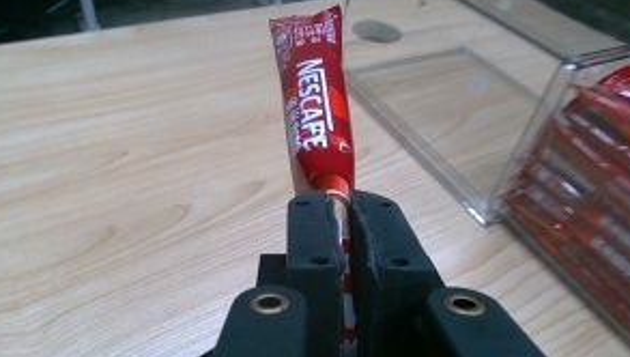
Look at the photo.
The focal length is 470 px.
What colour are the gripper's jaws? The gripper's jaws are black.
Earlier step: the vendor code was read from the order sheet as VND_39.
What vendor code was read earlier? VND_39
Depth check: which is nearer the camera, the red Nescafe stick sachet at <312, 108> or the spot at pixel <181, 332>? the red Nescafe stick sachet at <312, 108>
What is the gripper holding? a Nescafe stick sachet
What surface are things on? a light wood-grain tabletop
